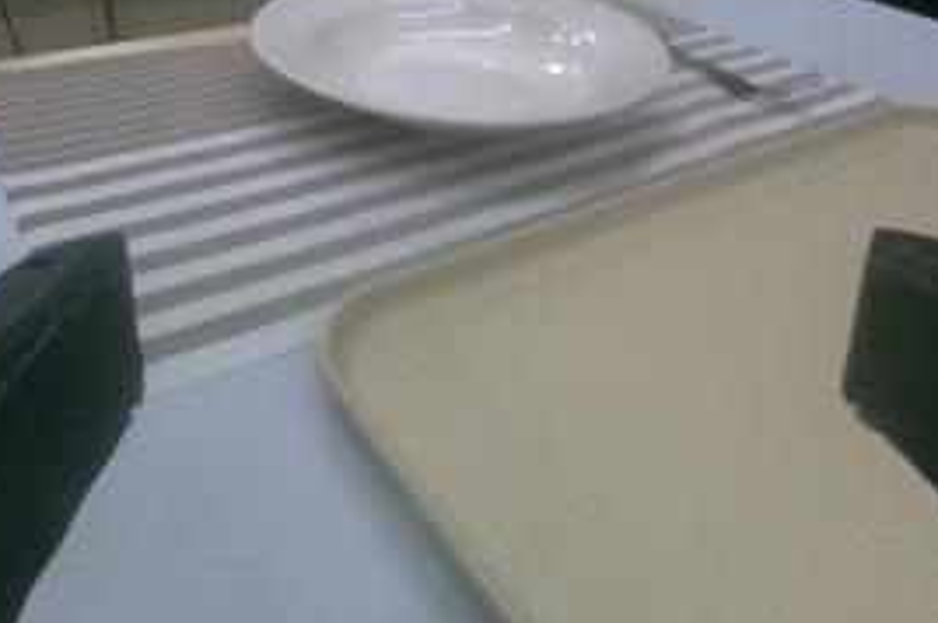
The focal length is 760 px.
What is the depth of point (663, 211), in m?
0.316
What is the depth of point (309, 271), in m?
0.275
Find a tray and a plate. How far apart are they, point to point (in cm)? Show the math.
Tray: at (586, 372), depth ~ 23.7 cm
Plate: at (456, 50), depth ~ 44.6 cm
Difference in the image plane ~ 14.8 cm
Depth difference = 44.6 - 23.7 = 20.9 cm
Straight-line distance = sqrt(difference in the image plane**2 + depth difference**2) = sqrt(14.8**2 + 20.9**2) = 25.6 cm
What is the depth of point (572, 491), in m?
0.199
